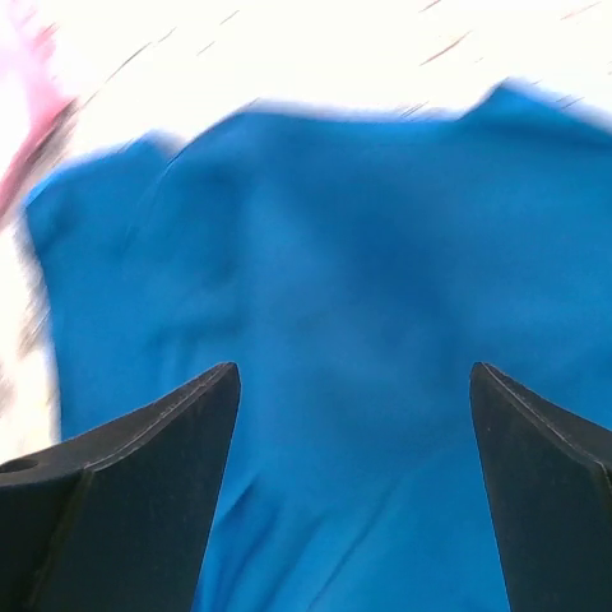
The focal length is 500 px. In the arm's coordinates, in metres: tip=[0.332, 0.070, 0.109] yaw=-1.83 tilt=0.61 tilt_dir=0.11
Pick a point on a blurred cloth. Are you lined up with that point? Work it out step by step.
Blurred cloth: at (394, 293)
Where the gripper would land if lowered straight down: (404, 294)
Gap right in the image ≈ -0.004 m
Gap up in the image ≈ 0.001 m
Image right, in the arm's axes = (cos(yaw), sin(yaw)) = (cos(-1.83), sin(-1.83)) = (-0.256, -0.967)
Image up, in the arm's axes = (-sin(yaw), cos(yaw)) = (0.967, -0.256)
Move = gap right × image right + gap up × image up = -0.004 × (-0.256, -0.967) + 0.001 × (0.967, -0.256) = (0.002, 0.004) m
Target = tip + move = (0.332, 0.070) + (0.002, 0.004) = (0.334, 0.074) m
Length of the move = √(0.002² + 0.004²) = 0.004 m
Lined up (within 0.02 m)? 0.004 < 0.02, so yes
